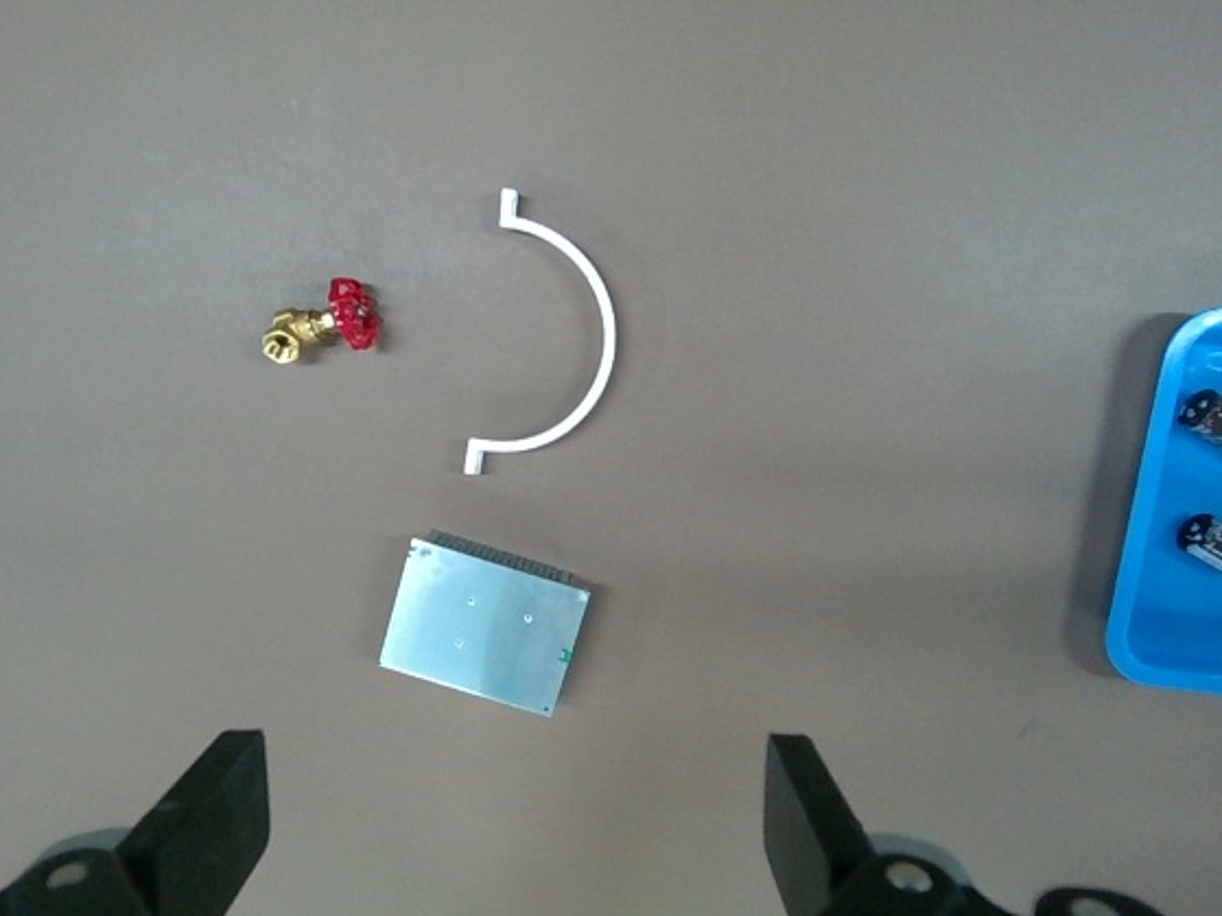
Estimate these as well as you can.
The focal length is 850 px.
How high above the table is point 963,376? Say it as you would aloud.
Zero millimetres
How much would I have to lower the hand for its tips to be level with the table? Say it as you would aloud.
Four hundred fifty-six millimetres
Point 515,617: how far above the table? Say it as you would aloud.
Thirty-seven millimetres
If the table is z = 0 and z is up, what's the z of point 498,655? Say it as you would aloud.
Thirty-seven millimetres
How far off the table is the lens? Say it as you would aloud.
Six hundred nine millimetres
